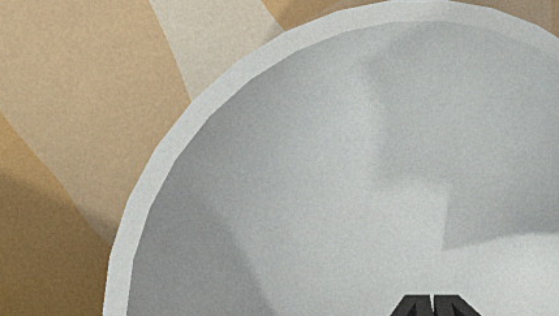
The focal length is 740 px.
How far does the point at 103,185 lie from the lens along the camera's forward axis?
4.95 inches

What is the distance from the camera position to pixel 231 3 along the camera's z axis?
0.124m

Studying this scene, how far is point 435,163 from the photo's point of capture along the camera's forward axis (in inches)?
5.10

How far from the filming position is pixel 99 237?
0.127 metres

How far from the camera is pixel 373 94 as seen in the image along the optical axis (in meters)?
0.122

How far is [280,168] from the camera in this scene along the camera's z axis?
0.409 ft

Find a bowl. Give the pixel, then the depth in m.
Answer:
(386, 210), 0.130 m

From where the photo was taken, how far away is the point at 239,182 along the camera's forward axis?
12.1 cm
